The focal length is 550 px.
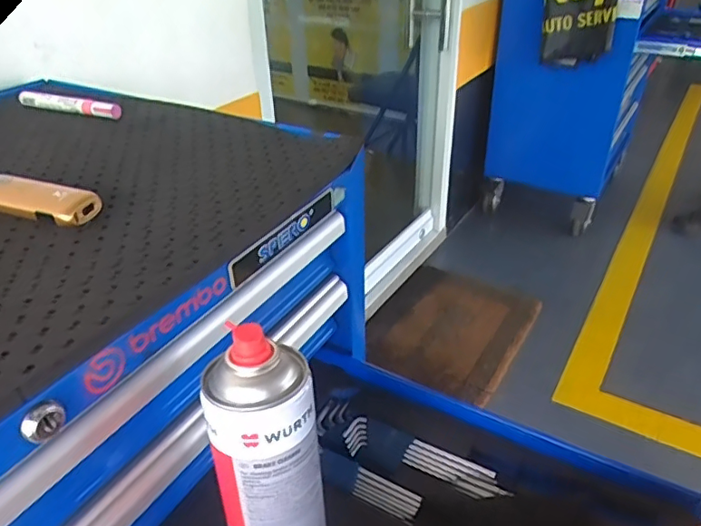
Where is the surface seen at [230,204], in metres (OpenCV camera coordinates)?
(-0.089, -0.044, 0.412)

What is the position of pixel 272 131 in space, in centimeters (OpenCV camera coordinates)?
(-7.5, -12.7, 53.2)

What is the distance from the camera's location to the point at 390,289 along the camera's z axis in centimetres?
184.8

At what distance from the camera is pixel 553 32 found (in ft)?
5.649

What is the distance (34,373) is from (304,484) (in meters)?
0.166

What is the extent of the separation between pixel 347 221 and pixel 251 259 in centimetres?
14.6

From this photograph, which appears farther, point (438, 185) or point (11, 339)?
point (438, 185)

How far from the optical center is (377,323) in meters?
1.822

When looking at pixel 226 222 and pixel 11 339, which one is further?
pixel 226 222

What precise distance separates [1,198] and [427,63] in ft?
5.900

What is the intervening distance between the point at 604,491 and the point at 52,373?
0.446m

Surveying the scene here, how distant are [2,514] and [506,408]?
1.288 m

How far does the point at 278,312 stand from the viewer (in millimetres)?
539

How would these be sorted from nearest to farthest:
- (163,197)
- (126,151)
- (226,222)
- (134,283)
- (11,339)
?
(11,339) → (134,283) → (226,222) → (163,197) → (126,151)

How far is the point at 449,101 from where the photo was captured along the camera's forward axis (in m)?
1.987

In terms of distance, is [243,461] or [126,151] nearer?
[243,461]

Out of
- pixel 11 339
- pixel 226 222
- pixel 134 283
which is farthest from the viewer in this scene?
pixel 226 222

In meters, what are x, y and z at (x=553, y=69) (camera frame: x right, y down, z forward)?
(0.674, -0.643, 1.833)

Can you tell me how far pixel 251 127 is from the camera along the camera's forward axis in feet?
1.775

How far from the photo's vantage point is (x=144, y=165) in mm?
479

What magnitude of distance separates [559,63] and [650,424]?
1.131 meters

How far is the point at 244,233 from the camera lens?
380 mm

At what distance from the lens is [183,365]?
36.4 centimetres
